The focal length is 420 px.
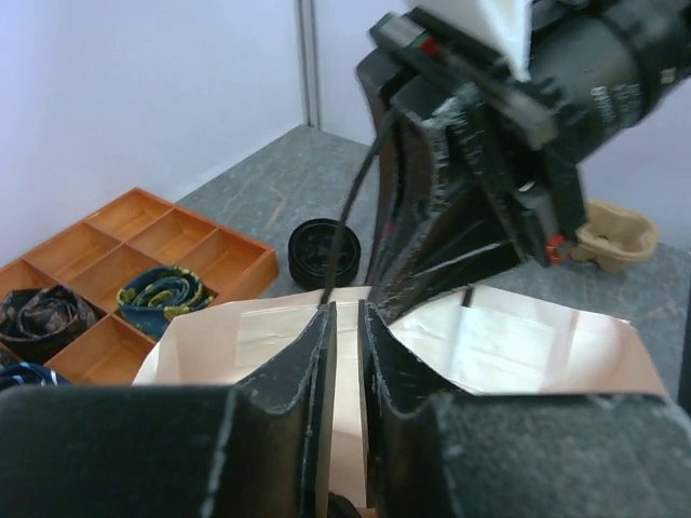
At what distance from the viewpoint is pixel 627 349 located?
0.185m

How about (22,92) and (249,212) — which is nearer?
(22,92)

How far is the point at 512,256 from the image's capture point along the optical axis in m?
0.186

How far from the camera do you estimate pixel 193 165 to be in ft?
2.273

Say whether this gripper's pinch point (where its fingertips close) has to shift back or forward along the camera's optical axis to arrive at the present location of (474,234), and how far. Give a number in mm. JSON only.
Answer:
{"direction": "forward", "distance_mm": 31}

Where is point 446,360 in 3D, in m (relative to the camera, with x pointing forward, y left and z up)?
(0.204, -0.046, -0.049)

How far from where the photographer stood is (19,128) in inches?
18.56

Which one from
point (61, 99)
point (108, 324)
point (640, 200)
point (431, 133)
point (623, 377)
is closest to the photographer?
point (431, 133)

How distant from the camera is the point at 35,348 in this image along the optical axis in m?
0.404

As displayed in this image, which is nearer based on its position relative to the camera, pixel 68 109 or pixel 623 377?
pixel 623 377

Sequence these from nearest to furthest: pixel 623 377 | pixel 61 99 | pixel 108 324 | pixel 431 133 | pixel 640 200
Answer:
pixel 431 133 → pixel 623 377 → pixel 108 324 → pixel 61 99 → pixel 640 200

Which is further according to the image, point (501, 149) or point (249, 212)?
point (249, 212)

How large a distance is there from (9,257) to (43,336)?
0.180m

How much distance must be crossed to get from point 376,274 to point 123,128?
53.0cm

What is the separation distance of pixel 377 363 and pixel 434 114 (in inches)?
2.84

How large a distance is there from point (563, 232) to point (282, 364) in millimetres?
125

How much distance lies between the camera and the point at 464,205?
16.5 cm

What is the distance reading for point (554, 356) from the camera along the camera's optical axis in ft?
0.627

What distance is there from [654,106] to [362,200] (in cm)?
54.0

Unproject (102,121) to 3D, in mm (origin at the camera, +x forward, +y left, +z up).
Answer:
(544, 324, 181)

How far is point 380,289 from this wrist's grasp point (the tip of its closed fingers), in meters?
0.043

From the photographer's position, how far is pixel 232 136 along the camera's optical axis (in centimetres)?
73.5

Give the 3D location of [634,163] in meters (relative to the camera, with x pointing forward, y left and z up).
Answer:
(0.606, -0.409, 0.141)

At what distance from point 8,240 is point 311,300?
50.8cm

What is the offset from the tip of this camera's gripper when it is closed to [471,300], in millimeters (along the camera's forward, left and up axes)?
(55, -59, -1)

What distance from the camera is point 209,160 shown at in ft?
2.344

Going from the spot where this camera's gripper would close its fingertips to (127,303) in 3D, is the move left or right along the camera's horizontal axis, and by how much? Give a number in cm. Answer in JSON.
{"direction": "left", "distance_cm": 23.6}
